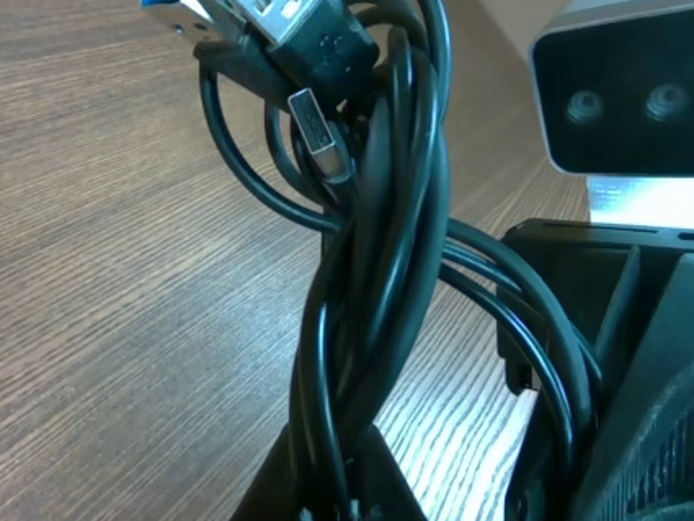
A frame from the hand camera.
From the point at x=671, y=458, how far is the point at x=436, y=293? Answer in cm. Straight line: 32.0 cm.
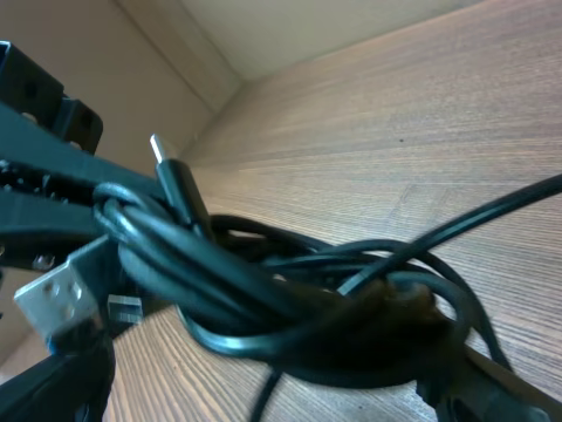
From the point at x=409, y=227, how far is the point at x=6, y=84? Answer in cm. Straight line: 26.2 cm.
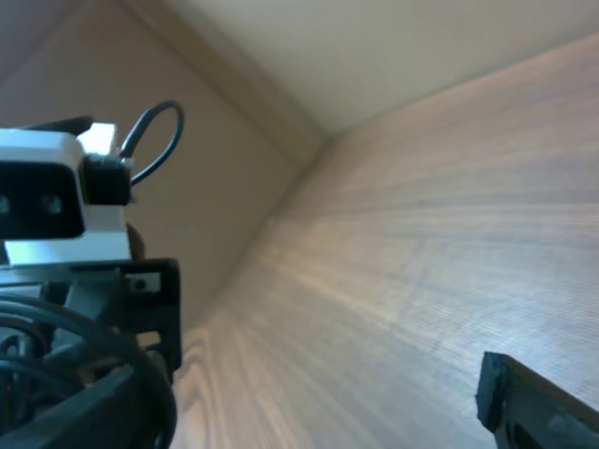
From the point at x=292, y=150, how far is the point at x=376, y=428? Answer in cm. Straight line: 77.9 cm.
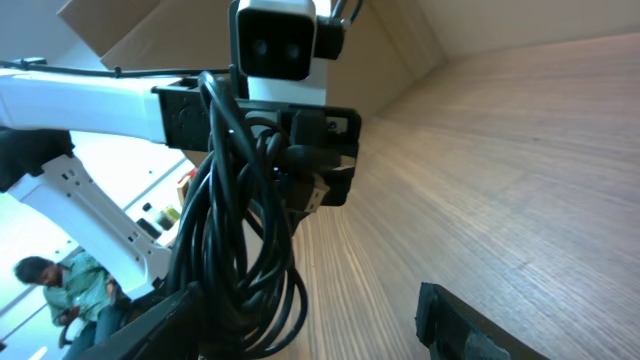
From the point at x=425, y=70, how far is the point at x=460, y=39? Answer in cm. Straight line: 13.3 cm.
